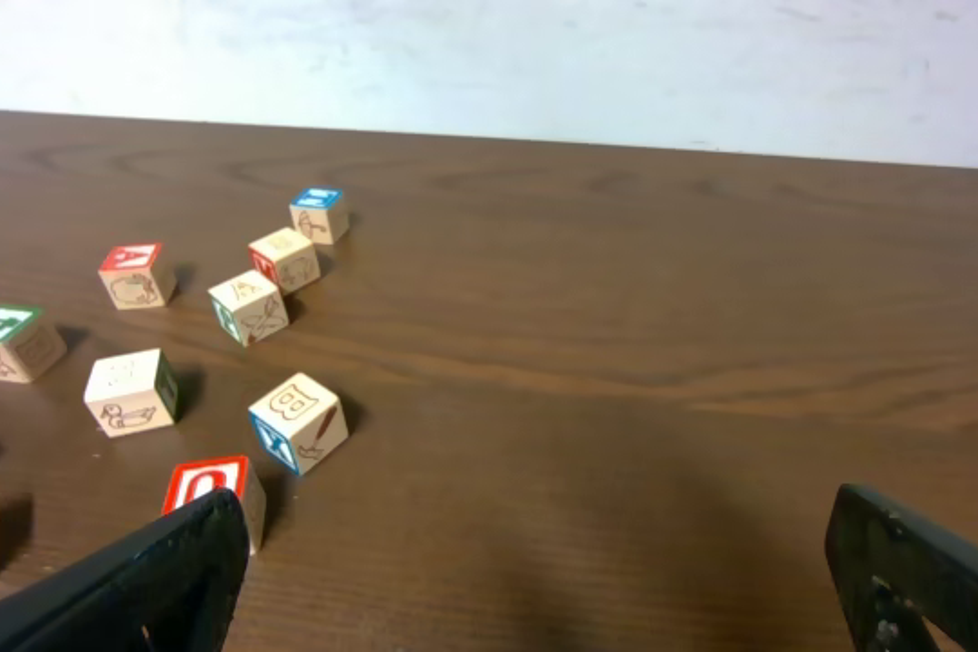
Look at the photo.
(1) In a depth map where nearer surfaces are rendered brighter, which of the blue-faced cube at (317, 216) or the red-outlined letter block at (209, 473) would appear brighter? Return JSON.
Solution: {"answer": "the red-outlined letter block"}
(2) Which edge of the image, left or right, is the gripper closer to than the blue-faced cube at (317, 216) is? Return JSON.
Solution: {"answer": "right"}
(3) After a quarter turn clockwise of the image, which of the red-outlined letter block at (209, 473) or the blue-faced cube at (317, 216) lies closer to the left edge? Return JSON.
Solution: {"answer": "the red-outlined letter block"}
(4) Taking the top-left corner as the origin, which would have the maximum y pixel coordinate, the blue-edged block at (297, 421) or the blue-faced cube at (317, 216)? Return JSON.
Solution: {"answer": "the blue-edged block"}
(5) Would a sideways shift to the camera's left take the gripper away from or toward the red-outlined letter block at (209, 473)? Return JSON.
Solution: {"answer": "toward"}
